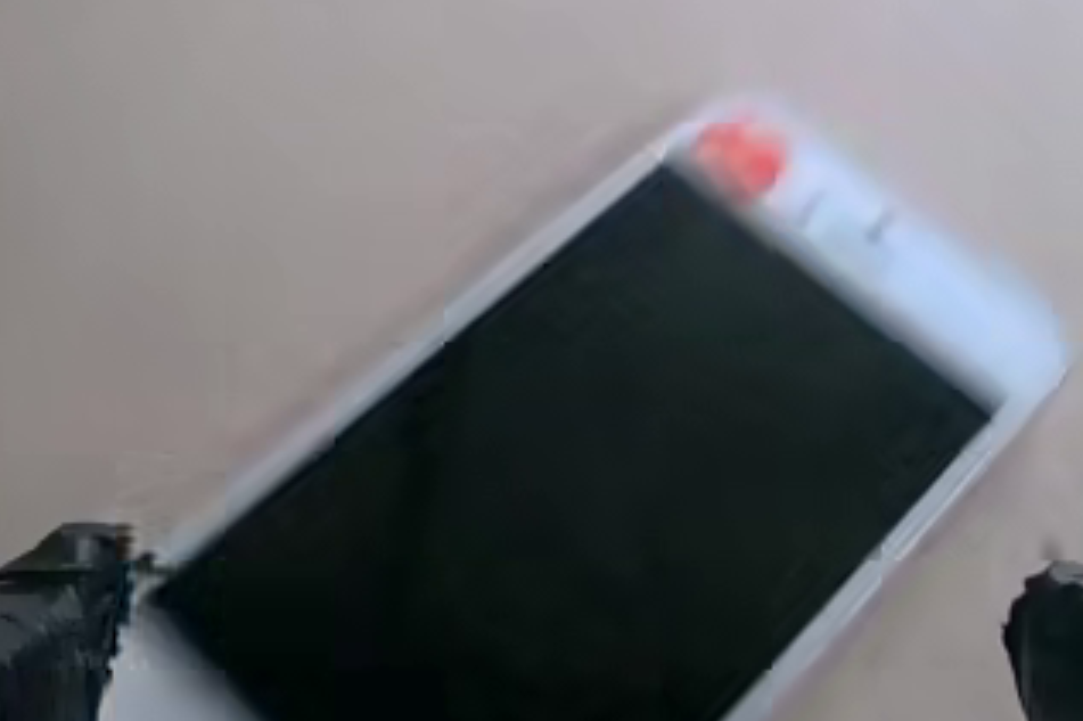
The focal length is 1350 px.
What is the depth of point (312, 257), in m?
0.163
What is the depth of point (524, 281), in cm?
15.9
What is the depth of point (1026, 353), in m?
0.161
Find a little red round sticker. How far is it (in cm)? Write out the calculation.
Location: (736, 148)
Edge pixels: (698, 134), (781, 175)
Apparent size = sqrt((781 - 698)**2 + (175 - 134)**2) = 93 px
Actual size ~ 1.2 cm
Depth = focal length * actual size / apparent size = 1350 * 1.2 / 93 = 17.4 cm
